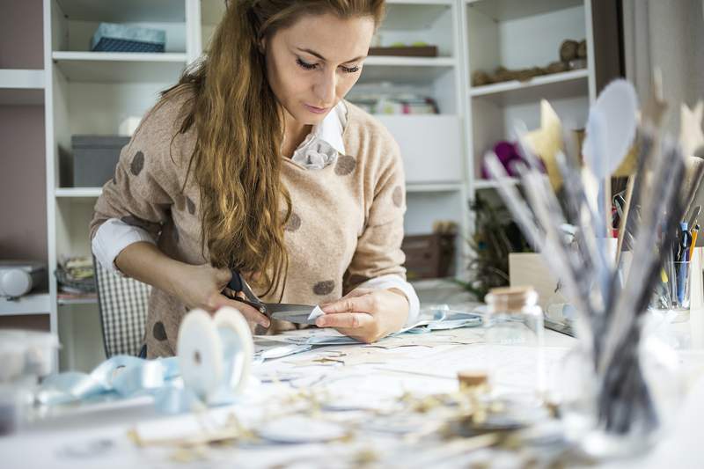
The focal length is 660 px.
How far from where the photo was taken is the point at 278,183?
1156mm

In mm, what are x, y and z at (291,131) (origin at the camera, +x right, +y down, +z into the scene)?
(-116, -197, 1260)

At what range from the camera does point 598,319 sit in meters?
0.52

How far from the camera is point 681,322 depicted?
1169 mm

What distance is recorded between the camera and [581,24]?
254cm

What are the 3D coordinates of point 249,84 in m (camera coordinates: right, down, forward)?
(-0.17, -0.25, 1.12)

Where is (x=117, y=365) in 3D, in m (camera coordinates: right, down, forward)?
(-0.28, 0.16, 0.80)

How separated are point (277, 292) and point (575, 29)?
1889mm

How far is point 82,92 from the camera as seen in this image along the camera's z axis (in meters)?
2.54

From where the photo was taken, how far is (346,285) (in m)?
1.35

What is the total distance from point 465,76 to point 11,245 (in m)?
1.84

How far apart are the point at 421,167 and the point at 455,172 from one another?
14cm

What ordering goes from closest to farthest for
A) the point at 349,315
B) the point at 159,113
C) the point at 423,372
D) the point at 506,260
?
the point at 423,372 < the point at 349,315 < the point at 159,113 < the point at 506,260

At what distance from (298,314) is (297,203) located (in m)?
0.32

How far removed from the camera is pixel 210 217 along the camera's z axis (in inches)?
43.8

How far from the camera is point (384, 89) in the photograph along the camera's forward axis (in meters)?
2.62

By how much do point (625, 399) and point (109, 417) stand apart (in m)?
0.46

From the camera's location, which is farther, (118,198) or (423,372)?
(118,198)

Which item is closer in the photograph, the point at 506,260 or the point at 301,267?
the point at 301,267

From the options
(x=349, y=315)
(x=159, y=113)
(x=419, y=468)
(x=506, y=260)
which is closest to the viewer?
(x=419, y=468)

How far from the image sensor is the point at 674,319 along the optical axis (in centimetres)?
116

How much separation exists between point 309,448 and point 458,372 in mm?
220

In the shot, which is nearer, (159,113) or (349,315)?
(349,315)
